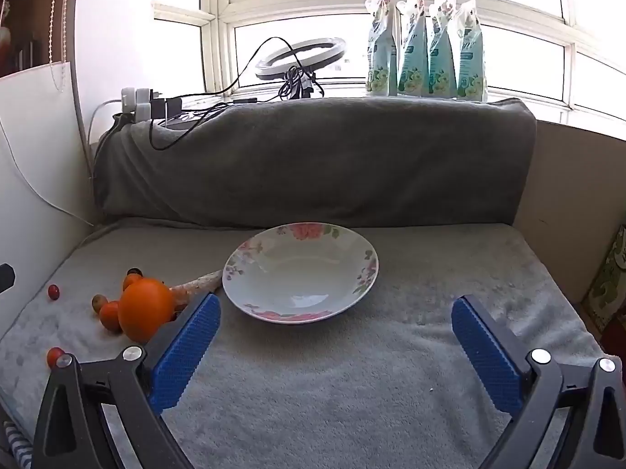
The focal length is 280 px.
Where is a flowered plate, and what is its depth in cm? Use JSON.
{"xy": [295, 274], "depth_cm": 33.7}
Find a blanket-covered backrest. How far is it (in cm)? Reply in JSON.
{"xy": [401, 161], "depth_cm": 38.2}
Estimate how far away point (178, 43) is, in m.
0.762
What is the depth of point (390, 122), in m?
0.357
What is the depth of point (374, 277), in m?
0.288
